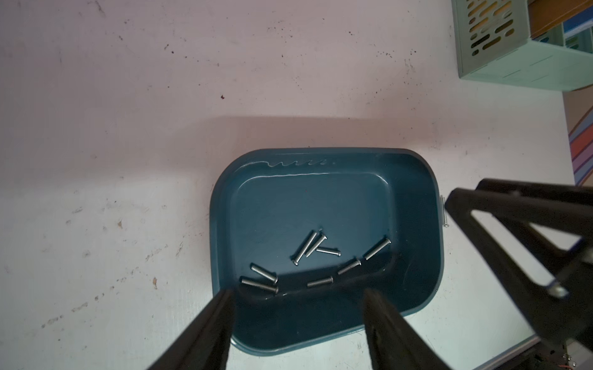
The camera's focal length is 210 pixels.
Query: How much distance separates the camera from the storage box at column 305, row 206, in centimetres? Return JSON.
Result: {"answer_cm": 25.9}
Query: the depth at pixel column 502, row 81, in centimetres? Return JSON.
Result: {"answer_cm": 37.3}
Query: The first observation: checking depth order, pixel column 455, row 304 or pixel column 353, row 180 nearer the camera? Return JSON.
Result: {"answer": "pixel column 353, row 180"}
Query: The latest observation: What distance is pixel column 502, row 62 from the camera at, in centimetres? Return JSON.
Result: {"answer_cm": 31.5}
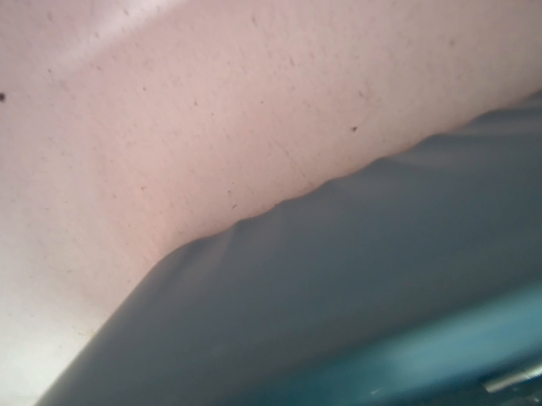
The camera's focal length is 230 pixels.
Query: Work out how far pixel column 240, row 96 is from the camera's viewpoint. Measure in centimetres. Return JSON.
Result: {"answer_cm": 7.1}
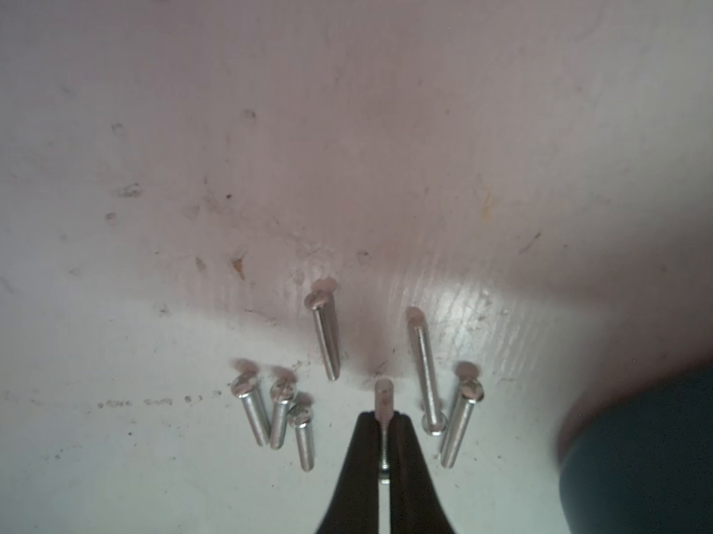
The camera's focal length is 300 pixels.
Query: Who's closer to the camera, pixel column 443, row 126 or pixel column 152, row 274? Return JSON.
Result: {"answer": "pixel column 443, row 126"}
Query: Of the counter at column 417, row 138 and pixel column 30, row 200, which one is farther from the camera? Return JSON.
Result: {"answer": "pixel column 30, row 200"}
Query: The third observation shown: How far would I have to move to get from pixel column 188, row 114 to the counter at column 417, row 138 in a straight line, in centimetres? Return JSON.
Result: {"answer_cm": 6.0}
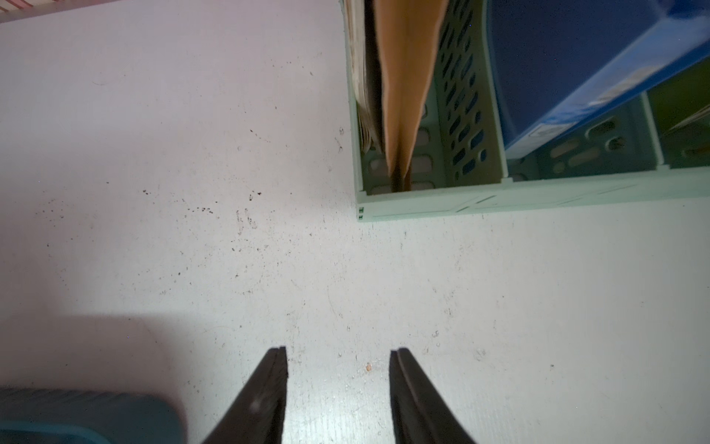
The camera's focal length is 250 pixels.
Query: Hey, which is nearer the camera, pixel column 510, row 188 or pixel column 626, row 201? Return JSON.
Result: {"answer": "pixel column 510, row 188"}
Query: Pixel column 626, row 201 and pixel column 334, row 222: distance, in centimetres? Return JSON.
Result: {"answer_cm": 26.2}
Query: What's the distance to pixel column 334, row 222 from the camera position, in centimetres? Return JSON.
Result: {"answer_cm": 23.4}
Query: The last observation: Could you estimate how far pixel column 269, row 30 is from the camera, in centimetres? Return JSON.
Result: {"answer_cm": 26.1}
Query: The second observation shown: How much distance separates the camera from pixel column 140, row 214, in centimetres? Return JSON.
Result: {"answer_cm": 8.2}
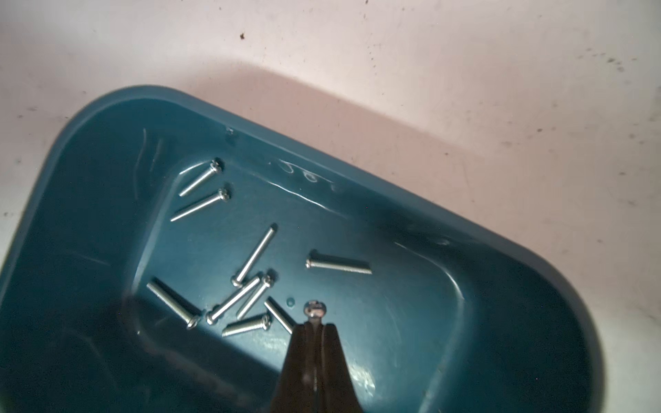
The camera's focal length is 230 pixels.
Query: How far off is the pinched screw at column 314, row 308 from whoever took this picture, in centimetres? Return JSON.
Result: {"answer_cm": 9.7}
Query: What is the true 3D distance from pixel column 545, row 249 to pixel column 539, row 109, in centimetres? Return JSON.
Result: {"answer_cm": 8.8}
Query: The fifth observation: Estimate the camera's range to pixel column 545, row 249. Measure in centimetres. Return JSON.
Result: {"answer_cm": 15.3}
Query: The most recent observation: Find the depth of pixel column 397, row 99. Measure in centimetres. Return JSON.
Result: {"answer_cm": 16.0}
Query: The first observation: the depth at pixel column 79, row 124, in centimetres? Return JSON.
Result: {"answer_cm": 19.8}
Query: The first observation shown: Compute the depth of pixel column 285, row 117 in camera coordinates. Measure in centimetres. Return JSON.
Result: {"answer_cm": 25.9}
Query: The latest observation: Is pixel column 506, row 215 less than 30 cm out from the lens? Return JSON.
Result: {"answer": true}
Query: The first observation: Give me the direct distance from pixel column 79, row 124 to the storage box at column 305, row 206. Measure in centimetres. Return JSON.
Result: {"answer_cm": 23.7}
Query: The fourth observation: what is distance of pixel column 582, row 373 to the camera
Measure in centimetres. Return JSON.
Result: {"answer_cm": 21.0}
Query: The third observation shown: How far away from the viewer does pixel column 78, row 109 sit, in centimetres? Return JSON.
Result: {"answer_cm": 8.6}
